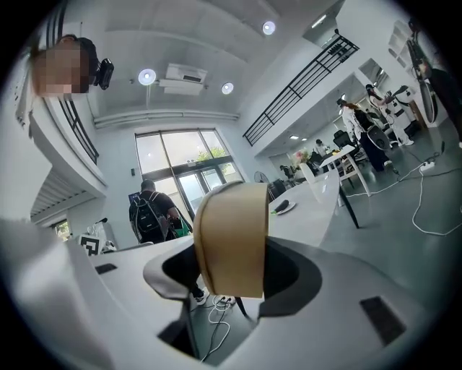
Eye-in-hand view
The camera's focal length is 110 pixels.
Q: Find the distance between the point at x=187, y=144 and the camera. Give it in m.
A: 3.85
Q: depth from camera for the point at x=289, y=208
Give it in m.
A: 0.57
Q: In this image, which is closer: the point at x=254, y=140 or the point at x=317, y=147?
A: point at x=317, y=147
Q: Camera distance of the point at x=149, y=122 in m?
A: 2.93
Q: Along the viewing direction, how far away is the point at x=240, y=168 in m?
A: 4.35
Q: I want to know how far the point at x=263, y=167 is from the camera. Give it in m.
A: 4.95
